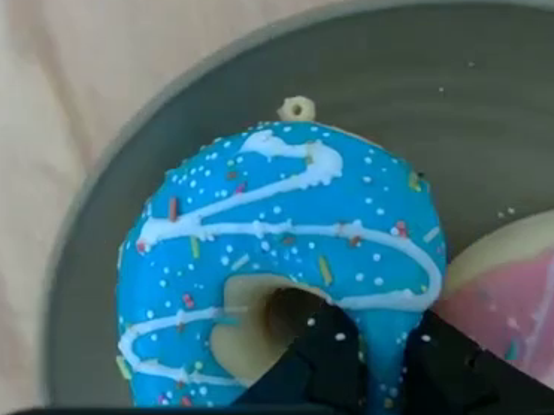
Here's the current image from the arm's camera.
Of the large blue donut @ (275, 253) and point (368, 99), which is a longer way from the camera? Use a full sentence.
Of the large blue donut @ (275, 253) and point (368, 99), the one sitting further away is point (368, 99).
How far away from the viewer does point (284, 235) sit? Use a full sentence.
The estimated depth of point (284, 235) from the camera is 87 mm.
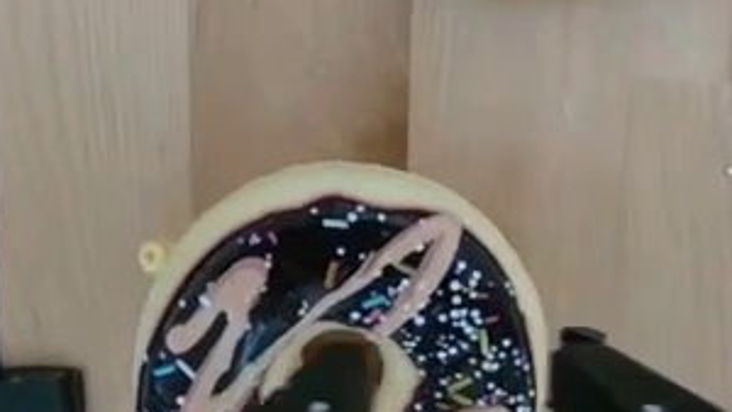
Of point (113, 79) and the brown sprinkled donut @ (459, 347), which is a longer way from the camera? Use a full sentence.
Of point (113, 79) and the brown sprinkled donut @ (459, 347), the one sitting further away is point (113, 79).
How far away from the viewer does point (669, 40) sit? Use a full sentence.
The estimated depth of point (669, 40) from the camera is 164 mm.
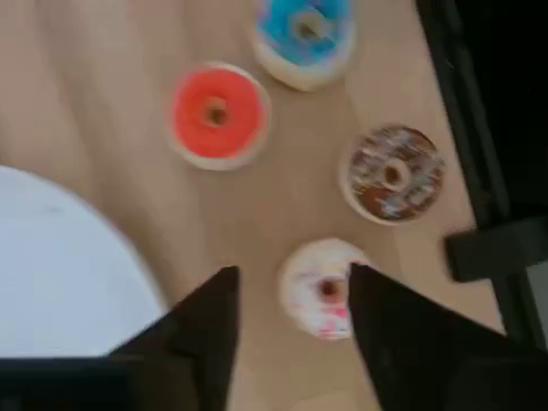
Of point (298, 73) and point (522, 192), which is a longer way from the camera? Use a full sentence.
Of point (298, 73) and point (522, 192), the one sitting further away is point (522, 192).
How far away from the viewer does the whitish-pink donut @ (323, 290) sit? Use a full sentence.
The estimated depth of the whitish-pink donut @ (323, 290) from the camera is 185 mm.
